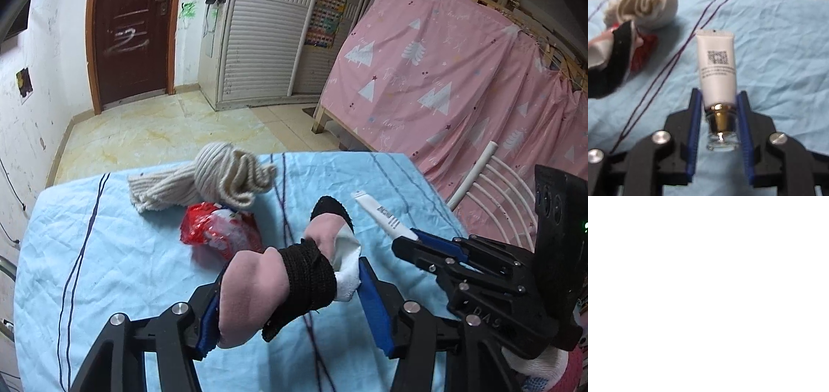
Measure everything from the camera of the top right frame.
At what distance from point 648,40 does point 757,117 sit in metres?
0.162

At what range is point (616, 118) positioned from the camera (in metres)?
0.189

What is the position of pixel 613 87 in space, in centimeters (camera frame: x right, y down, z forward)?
(-6.1, -0.5, 13.3)

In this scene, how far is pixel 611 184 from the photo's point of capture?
7.6 centimetres

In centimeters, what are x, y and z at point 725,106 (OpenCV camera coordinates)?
(0.9, 0.4, 11.6)

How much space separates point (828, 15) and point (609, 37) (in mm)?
209

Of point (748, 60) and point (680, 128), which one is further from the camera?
point (748, 60)

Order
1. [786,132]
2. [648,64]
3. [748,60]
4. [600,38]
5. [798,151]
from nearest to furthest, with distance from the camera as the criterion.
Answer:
[798,151]
[600,38]
[786,132]
[748,60]
[648,64]

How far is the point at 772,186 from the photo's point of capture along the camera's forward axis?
0.077 meters

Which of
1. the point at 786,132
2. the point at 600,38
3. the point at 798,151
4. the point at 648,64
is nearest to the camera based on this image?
the point at 798,151

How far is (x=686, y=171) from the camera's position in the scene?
0.253 feet

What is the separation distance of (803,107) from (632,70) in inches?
6.47

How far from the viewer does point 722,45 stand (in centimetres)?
13.2

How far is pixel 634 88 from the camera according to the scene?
0.669 feet

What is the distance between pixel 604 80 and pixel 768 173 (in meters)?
0.107

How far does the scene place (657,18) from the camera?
0.687 ft

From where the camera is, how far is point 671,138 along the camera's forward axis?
85 mm

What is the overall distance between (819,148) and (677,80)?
134mm

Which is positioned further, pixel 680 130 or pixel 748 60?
pixel 748 60

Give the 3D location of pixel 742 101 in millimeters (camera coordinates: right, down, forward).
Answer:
(18, 2, 112)

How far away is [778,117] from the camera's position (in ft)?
0.521

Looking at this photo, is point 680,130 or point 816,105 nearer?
point 680,130

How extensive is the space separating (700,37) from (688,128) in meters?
0.069
